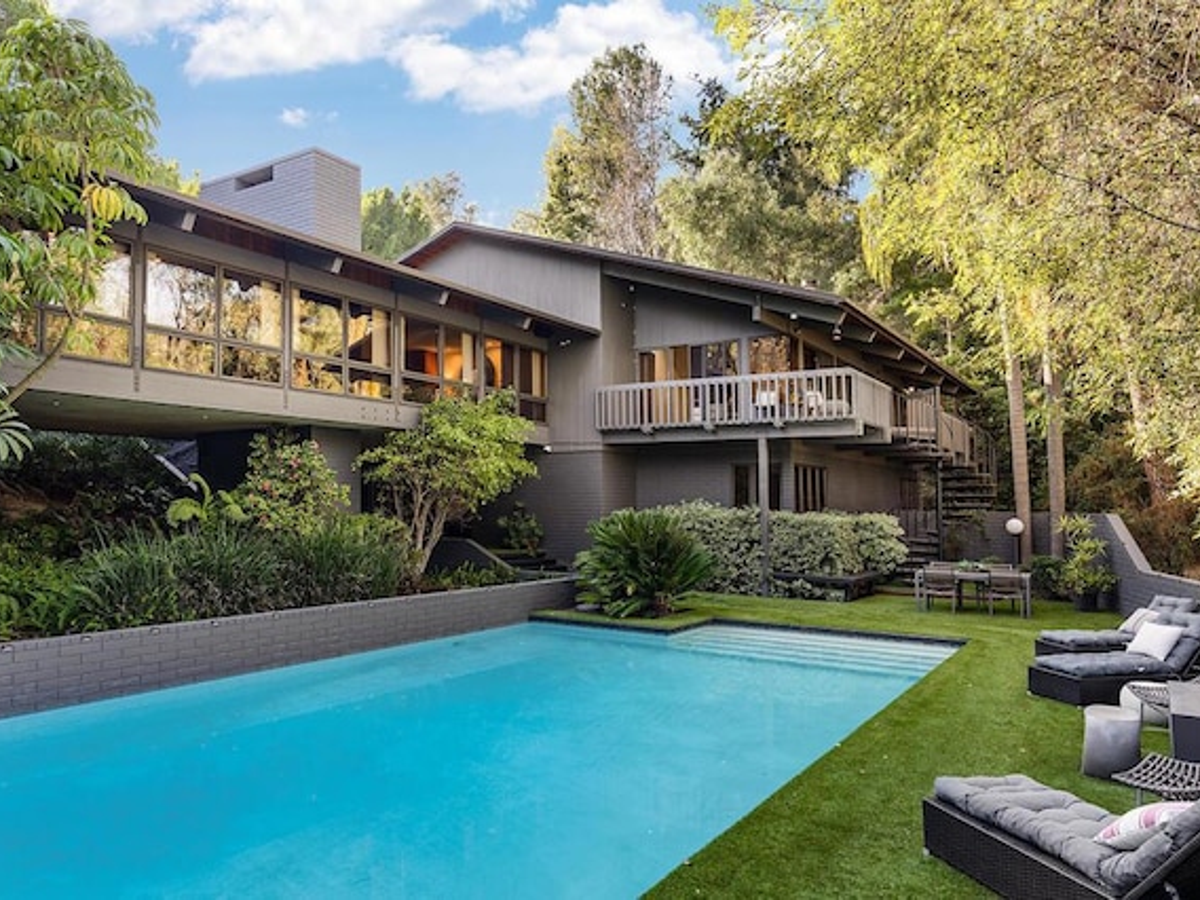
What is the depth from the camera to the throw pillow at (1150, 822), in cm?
325.3
